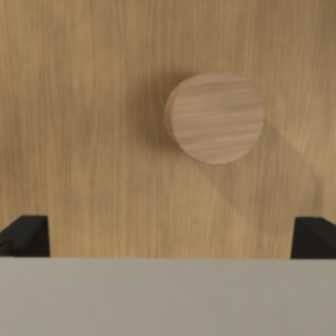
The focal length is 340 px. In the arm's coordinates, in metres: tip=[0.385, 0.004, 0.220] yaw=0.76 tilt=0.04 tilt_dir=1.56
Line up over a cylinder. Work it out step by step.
Cylinder: pixel (215, 117)
Where the gripper would land: (147, 163)
Error right in the picture ≈ 0.037 m
Error up in the picture ≈ 0.036 m
Picture right, in the arm's axes = (cos(yaw), sin(yaw)) = (cos(0.76), sin(0.76)) = (0.725, 0.689)
Picture up, in the arm's axes = (-sin(yaw), cos(yaw)) = (-0.689, 0.725)
Move = error right × picture right + error up × picture up = 0.037 × (0.725, 0.689) + 0.036 × (-0.689, 0.725) = (0.002, 0.052) m
Target = tip + move = (0.385, 0.004) + (0.002, 0.052) = (0.387, 0.056) m
Distance to move = √(0.002² + 0.052²) = 0.052 m
Already lined up (within 0.02 m)? 0.052 ≥ 0.02, so no
